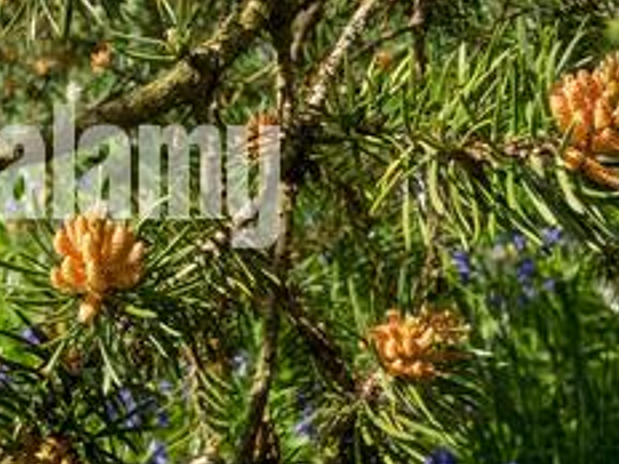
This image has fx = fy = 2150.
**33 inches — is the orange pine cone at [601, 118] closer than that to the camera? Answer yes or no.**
Yes.

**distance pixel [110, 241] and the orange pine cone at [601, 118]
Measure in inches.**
In the real scene, pixel [110, 241] and the orange pine cone at [601, 118] are separated by 5.9 inches, point to point.

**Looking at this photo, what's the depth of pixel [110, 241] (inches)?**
Pixel [110, 241] is at a depth of 25.5 inches.

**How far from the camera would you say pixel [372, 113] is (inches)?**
In camera coordinates, pixel [372, 113] has a depth of 27.1 inches.

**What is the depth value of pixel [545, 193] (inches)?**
The photo places pixel [545, 193] at a depth of 24.8 inches.

